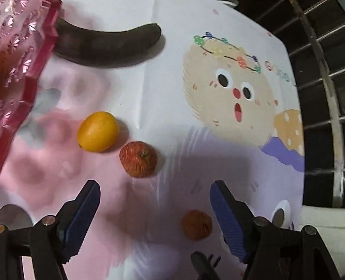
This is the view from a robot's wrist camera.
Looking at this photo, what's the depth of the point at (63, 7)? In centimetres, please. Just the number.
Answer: 15.7
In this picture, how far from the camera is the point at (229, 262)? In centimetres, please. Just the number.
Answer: 20.3
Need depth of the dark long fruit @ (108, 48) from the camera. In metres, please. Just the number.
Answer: 0.152
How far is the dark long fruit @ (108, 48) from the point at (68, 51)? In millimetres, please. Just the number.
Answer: 39
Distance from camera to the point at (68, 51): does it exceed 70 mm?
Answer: Yes.
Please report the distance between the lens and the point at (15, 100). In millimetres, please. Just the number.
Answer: 87
